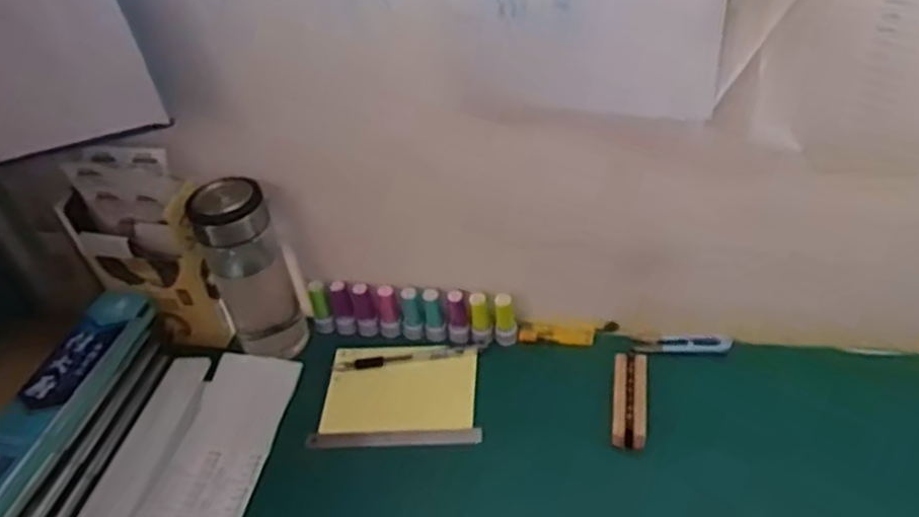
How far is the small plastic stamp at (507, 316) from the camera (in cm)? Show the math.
Edges: (505, 293), (506, 346)
Actual span across the view ≈ 5.6 cm
Apparent span = √((506 - 505)² + (346 - 293)²) = 53 px
Focal length ≈ 740 px
Distance from the camera = focal length × actual span / apparent span = 740 × 5.6 / 53 = 78.2 cm
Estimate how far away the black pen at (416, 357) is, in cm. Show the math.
Edges: (335, 365), (480, 350)
Actual span across the view ≈ 15.4 cm
Apparent span = √((480 - 335)² + (365 - 350)²) = 146 px
Distance from the camera = focal length × actual span / apparent span = 740 × 15.4 / 146 = 78.1 cm
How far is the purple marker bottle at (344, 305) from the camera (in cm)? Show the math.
Edges: (336, 280), (348, 336)
Actual span across the view ≈ 6.1 cm
Apparent span = √((348 - 336)² + (336 - 280)²) = 57 px
Distance from the camera = focal length × actual span / apparent span = 740 × 6.1 / 57 = 79.2 cm
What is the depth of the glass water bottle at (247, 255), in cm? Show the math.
Edges: (213, 179), (290, 358)
Actual span across the view ≈ 19.7 cm
Apparent span = √((290 - 213)² + (358 - 179)²) = 195 px
Distance from the camera = focal length × actual span / apparent span = 740 × 19.7 / 195 = 74.8 cm
